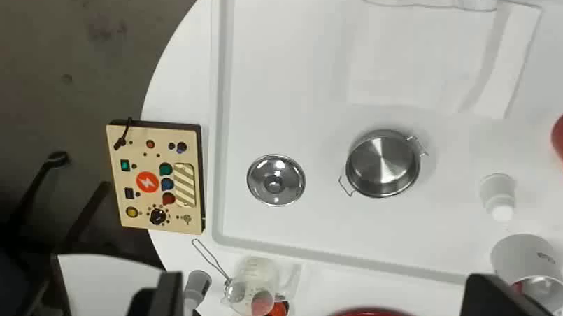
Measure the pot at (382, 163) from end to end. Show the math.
Physical size ≈ 10.2 cm
Endpoints: (346, 161), (419, 167)
Size in pixels = √((419 − 346)² + (167 − 161)²) = 73 px
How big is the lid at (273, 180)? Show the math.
Physical size ≈ 9.4 cm
Endpoints: (247, 180), (305, 180)
Size in pixels = 305 − 247 = 58 px
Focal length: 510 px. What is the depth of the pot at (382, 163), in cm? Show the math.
Depth = focal length × physical size / size in pixels = 510 × 10.2 / 73 = 71.3 cm
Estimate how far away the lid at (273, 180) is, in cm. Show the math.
Depth = focal length × physical size / size in pixels = 510 × 9.4 / 58 = 82.7 cm
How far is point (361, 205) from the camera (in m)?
0.82
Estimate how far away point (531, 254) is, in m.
0.75
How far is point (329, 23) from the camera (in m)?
0.67
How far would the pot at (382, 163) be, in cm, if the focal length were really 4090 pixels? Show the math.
Depth = focal length × physical size / size in pixels = 4090 × 10.2 / 73 = 571.5 cm
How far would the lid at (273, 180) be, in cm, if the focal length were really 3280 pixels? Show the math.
Depth = focal length × physical size / size in pixels = 3280 × 9.4 / 58 = 531.6 cm
